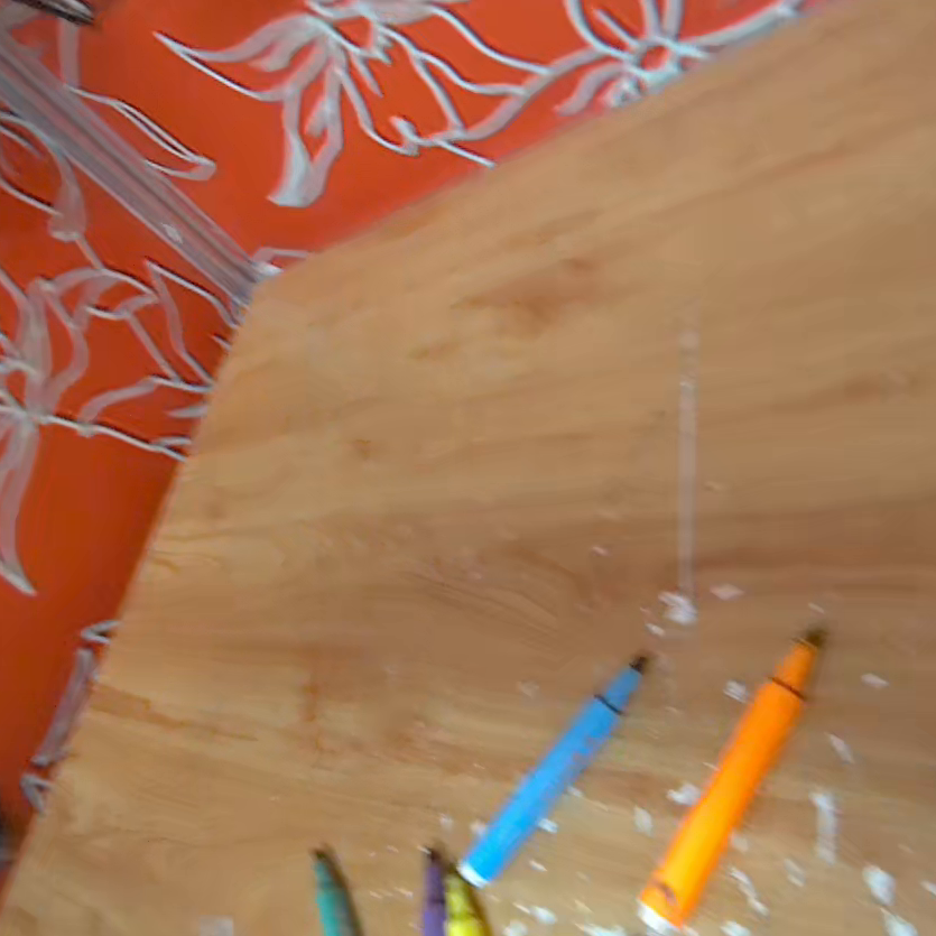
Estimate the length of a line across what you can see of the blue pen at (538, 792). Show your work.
Physical size: about 12.5 cm
Edges: (468, 882), (646, 657)
Size in the image = sqrt((646 - 468)^2 + (882 - 657)^2) = 287 px
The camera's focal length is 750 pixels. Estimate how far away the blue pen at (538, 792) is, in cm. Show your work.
Depth = focal length * physical size / size in the image = 750 * 12.5 / 287 = 32.7 cm
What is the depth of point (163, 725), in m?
0.59
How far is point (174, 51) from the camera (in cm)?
65.2
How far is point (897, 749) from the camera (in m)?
0.27
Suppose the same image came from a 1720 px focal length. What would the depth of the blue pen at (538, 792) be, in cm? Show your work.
Depth = focal length * physical size / size in the image = 1720 * 12.5 / 287 = 74.9 cm
